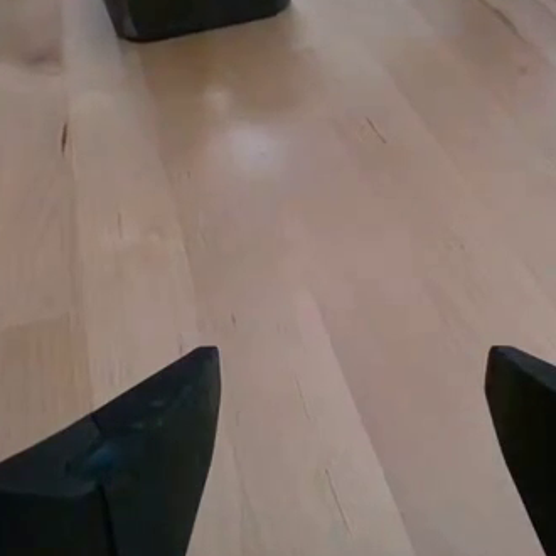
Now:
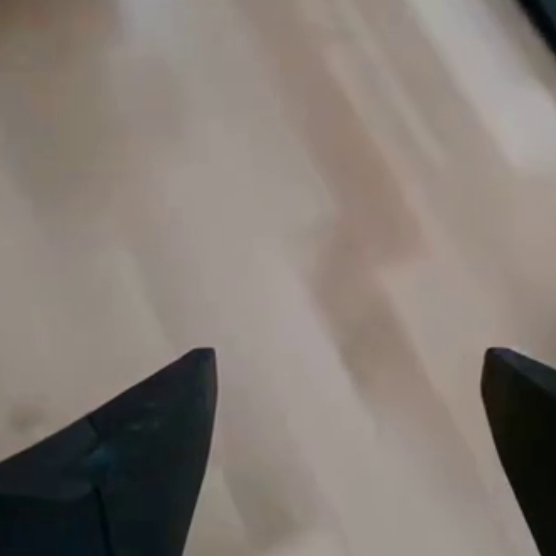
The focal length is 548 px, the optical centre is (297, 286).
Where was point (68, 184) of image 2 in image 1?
[239, 248]
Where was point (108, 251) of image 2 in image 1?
[290, 340]
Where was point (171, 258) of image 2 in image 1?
[386, 355]
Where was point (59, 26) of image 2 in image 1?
[246, 84]
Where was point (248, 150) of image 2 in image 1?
[495, 210]
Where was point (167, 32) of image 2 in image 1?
[374, 86]
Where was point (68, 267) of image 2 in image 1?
[228, 358]
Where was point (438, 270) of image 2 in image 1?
out of view
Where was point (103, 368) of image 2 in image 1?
[270, 535]
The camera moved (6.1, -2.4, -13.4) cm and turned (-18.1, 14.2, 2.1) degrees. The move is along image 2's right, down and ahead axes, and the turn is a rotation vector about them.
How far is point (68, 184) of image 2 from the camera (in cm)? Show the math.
Same point in image 1: (239, 248)
Lens distortion: small
Corrected for the turn = (239, 248) rotated by (18.1, -14.2, -2.1) degrees = (78, 60)
Shift in y = 60 - 184 = -124 px
Pixels from centre = 60 - 286 = -226 px
Depth = (focal length × move down - pixels from centre × move ahead) / shift = (548 × (-2.4) - (-226) × (-13.4)) / (-124) = (-1315.2 - 3028.4) / (-124) = -4343.6 / (-124) = 35.0 cm
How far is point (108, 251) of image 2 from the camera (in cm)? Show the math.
Same point in image 1: (290, 340)
Lens distortion: small
Corrected for the turn = (290, 340) rotated by (18.1, -14.2, -2.1) degrees = (147, 166)
Shift in y = 166 - 251 = -85 px
Pixels from centre = 166 - 286 = -120 px
Depth = (focal length × move down - pixels from centre × move ahead) / shift = (548 × (-2.4) - (-120) × (-13.4)) / (-85) = (-1315.2 - 1608) / (-85) = -2923.2 / (-85) = 34.4 cm
